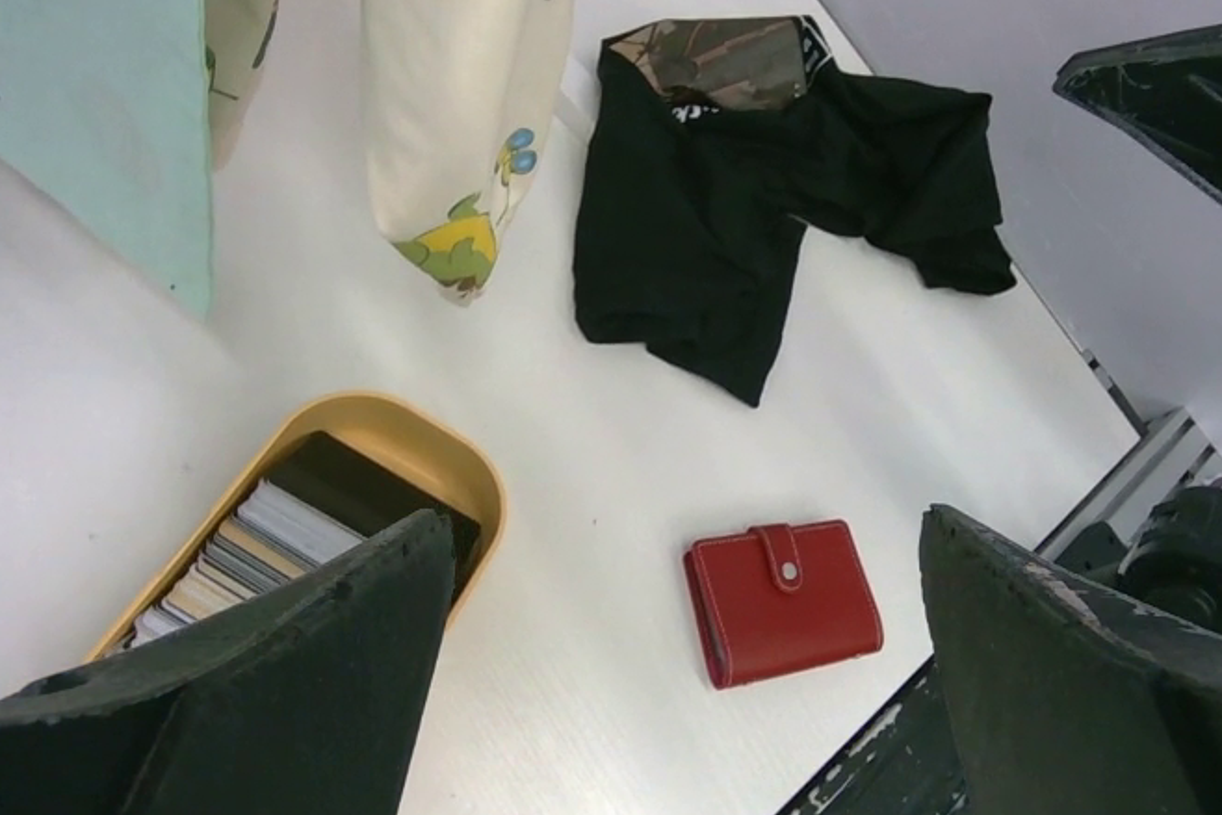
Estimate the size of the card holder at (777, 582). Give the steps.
Physical size ≈ 7.6 cm
Opposite edges: (766, 526), (799, 669)
Apparent size = √((799 - 766)² + (669 - 526)²) = 147 px
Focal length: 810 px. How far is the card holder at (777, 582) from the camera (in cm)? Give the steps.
Distance from the camera = focal length · physical size / apparent size = 810 · 7.6 / 147 = 41.9 cm
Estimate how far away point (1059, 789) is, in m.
0.092
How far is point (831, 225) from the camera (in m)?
0.597
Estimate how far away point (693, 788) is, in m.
0.385
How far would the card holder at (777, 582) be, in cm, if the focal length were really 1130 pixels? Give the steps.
Distance from the camera = focal length · physical size / apparent size = 1130 · 7.6 / 147 = 58.4 cm
